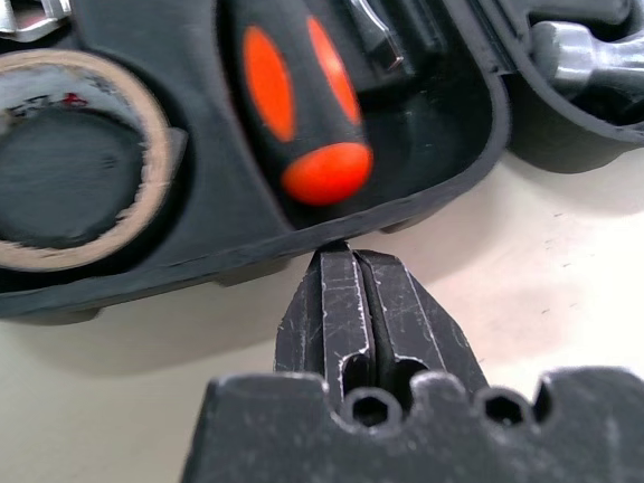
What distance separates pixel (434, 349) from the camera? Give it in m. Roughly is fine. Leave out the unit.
0.07

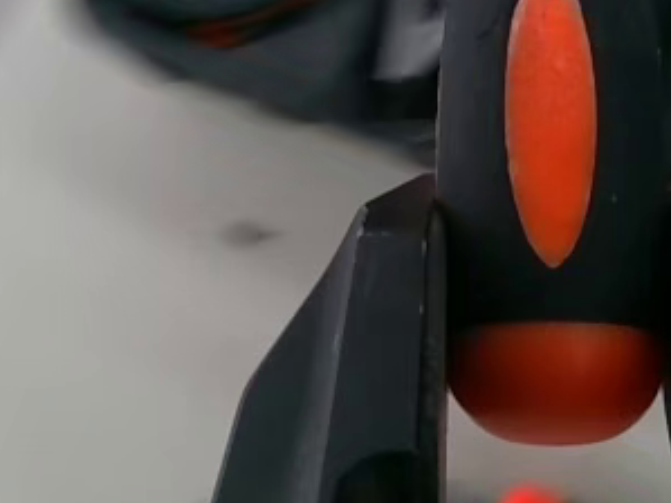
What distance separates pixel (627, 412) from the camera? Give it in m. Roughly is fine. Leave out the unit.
0.08

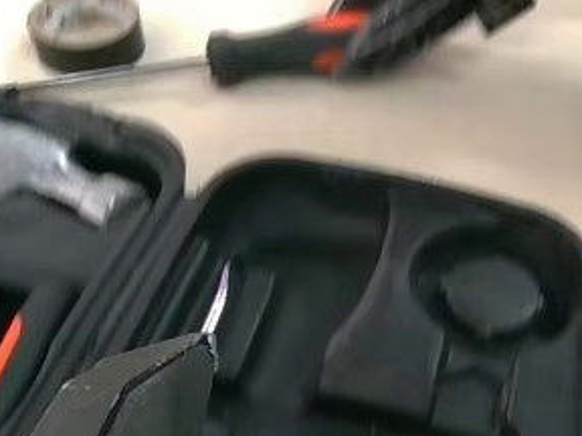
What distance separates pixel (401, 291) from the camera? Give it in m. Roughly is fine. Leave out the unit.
0.25

